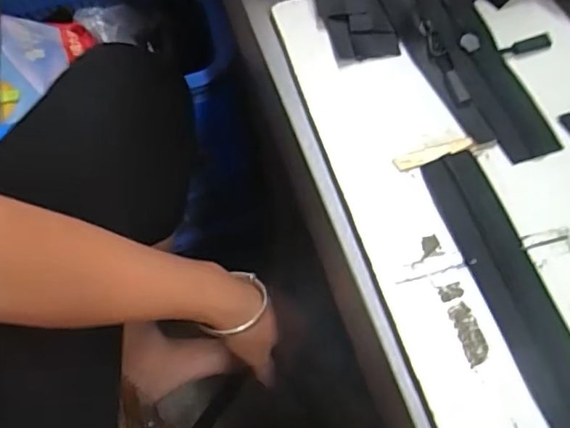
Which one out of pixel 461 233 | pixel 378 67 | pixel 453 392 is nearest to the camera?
pixel 453 392

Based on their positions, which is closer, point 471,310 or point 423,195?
point 471,310

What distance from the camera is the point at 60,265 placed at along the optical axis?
0.352 m

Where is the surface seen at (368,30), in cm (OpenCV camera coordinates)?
(5.4, -12.0, 37.2)

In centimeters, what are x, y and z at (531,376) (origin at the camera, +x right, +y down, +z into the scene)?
(11.6, 7.6, 26.7)

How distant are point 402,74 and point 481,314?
15.8cm

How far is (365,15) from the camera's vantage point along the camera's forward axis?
37.4cm

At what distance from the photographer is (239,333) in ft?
1.486

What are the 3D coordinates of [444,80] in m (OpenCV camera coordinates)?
(0.098, -0.082, 0.347)

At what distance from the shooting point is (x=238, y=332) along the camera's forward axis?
0.452m

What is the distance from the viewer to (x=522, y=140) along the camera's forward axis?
12.79 inches

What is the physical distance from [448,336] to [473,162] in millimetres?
103

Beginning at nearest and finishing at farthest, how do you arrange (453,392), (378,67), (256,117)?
1. (453,392)
2. (378,67)
3. (256,117)

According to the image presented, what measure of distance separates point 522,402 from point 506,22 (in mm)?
239

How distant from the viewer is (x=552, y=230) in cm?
29.9

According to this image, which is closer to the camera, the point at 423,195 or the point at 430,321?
the point at 430,321

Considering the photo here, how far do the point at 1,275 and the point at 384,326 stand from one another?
218mm

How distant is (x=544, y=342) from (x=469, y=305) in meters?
0.037

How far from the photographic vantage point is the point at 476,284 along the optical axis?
0.289m

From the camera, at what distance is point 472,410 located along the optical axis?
0.856 ft

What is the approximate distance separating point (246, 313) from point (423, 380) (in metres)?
0.196

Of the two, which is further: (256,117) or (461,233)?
(256,117)

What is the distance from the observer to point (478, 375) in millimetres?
268
